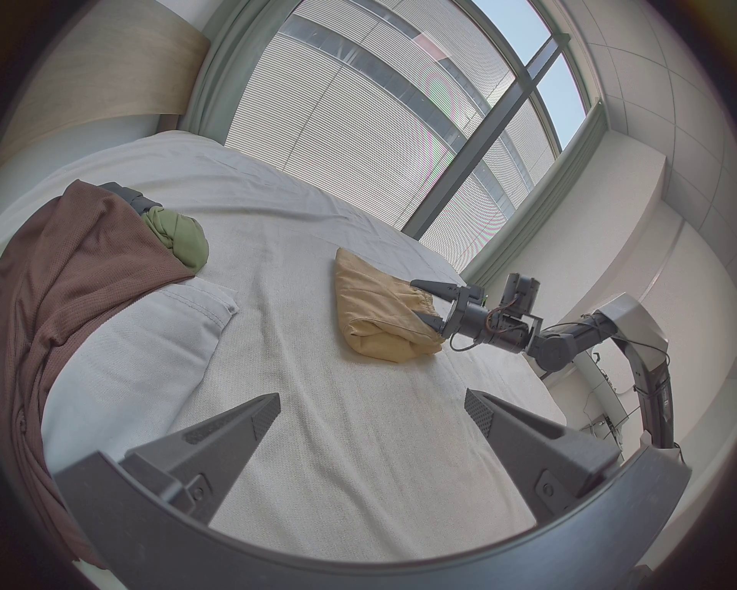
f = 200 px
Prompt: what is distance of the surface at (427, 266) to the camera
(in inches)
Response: 37.9 inches

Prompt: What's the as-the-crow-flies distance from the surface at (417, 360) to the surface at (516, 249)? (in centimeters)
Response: 194.0 centimeters

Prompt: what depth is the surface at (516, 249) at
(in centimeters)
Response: 163.3 centimeters

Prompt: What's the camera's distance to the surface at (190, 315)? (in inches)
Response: 6.2 inches

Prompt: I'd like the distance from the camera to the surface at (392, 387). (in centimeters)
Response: 28.9 centimeters

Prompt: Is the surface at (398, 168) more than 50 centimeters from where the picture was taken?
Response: yes

